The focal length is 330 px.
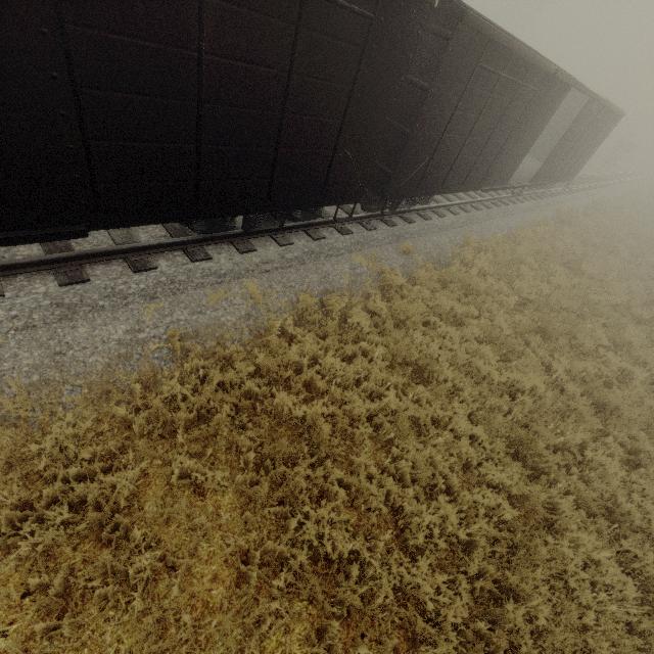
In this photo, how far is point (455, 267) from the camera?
1034 cm

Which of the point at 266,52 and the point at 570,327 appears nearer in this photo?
the point at 266,52

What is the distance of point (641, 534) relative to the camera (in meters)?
5.46

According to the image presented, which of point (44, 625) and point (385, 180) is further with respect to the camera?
point (385, 180)

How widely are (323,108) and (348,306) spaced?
3.80 m

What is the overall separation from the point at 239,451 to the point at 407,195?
766cm

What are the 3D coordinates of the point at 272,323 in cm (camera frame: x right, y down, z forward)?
(-102, -7, 609)

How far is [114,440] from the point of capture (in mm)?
4148

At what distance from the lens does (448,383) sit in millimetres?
6113

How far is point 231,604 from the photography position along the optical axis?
142 inches

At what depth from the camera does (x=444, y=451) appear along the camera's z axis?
546cm

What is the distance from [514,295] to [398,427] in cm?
687

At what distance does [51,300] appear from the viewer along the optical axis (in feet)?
15.9

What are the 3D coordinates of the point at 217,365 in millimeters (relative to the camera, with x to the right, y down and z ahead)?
(-1854, 647, 5520)

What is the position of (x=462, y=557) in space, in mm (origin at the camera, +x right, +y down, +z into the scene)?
(1920, 3267, 4637)

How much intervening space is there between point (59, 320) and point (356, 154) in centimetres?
593

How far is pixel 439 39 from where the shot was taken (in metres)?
6.36

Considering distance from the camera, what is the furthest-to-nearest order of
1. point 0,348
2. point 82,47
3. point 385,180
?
point 385,180 > point 0,348 > point 82,47

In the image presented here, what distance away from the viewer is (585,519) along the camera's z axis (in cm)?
548

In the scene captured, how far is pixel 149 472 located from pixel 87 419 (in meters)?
1.12

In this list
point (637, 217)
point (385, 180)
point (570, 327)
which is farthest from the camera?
point (637, 217)

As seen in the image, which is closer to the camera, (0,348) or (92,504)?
(92,504)
